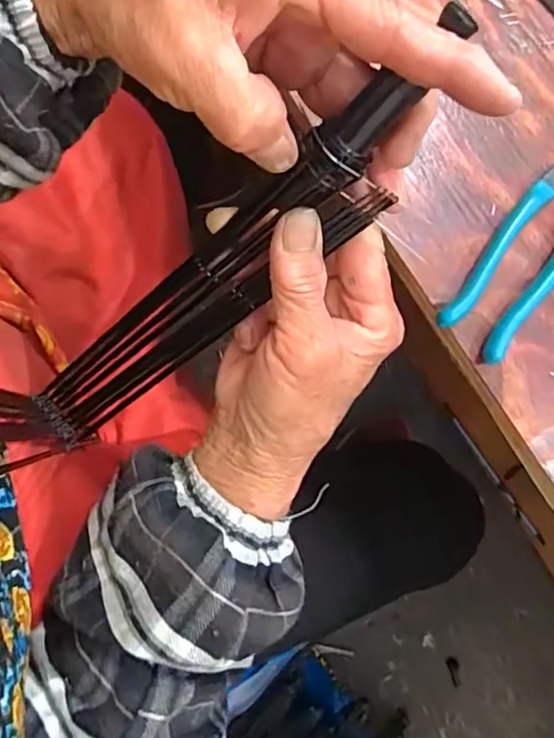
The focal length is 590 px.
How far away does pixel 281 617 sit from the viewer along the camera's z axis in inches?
10.49

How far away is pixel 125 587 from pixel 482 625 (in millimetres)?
986

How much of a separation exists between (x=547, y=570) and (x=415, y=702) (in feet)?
1.042

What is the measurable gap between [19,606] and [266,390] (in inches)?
5.48

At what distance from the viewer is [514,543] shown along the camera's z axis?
3.630 ft

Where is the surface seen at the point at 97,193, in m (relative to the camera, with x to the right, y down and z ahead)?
(-0.164, -0.162, 0.516)

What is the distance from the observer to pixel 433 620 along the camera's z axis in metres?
1.086

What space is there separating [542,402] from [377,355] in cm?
10.9

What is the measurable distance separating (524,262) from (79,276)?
1.184ft

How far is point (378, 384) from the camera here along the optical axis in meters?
1.160

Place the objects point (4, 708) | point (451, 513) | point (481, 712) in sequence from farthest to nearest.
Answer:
1. point (481, 712)
2. point (451, 513)
3. point (4, 708)

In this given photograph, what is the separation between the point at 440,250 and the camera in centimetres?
31.4

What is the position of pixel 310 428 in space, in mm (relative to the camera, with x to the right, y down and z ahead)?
(14, 23, 254)

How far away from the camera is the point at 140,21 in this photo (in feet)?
0.554

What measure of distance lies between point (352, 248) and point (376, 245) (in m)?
0.010

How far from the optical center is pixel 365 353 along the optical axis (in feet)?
0.839

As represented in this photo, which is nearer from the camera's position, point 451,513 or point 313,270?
point 313,270

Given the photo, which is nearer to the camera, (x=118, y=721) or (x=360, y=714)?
(x=118, y=721)

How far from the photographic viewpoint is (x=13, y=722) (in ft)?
0.748

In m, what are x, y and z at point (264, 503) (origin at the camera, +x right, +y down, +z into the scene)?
(-0.006, 0.057, 0.270)

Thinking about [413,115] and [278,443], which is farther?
[278,443]

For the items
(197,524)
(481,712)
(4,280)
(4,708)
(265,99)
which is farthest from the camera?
(481,712)

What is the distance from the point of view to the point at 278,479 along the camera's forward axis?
267 mm
